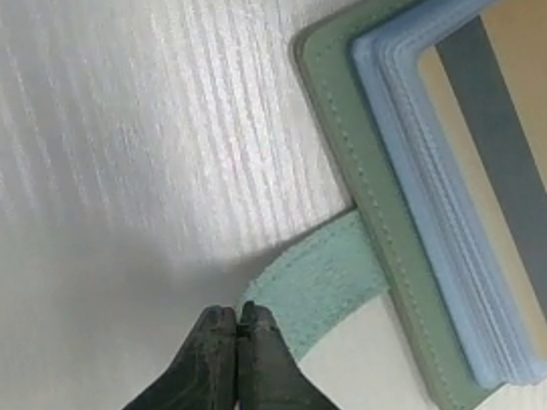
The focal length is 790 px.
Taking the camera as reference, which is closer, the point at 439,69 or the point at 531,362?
the point at 439,69

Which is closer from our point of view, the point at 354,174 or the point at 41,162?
the point at 41,162

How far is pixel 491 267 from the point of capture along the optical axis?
181mm

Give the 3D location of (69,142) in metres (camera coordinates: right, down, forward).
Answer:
(-0.039, -0.012, 0.148)

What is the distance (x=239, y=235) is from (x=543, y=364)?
3.28 inches

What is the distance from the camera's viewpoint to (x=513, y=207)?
0.590ft

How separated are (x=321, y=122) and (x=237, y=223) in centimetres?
2.8

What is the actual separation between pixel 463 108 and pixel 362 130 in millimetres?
22

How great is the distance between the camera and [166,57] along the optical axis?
0.504 feet

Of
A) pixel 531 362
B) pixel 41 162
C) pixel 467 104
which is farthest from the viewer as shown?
pixel 531 362

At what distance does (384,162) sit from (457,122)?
17mm

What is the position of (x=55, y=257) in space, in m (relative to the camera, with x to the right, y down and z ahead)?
(-0.043, 0.010, 0.152)

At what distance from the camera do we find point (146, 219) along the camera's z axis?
158 millimetres

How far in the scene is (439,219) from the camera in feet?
0.579

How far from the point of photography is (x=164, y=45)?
0.501 ft

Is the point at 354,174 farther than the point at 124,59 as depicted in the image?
Yes

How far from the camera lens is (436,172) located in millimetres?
171

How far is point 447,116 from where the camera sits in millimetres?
168

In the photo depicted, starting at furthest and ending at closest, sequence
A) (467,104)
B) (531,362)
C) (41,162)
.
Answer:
(531,362), (467,104), (41,162)

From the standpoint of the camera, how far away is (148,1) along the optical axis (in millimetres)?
150

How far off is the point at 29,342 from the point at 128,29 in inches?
2.52

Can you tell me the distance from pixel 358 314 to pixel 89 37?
86 mm

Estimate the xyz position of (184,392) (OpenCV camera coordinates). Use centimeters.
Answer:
(-1.1, 2.4, 9.9)
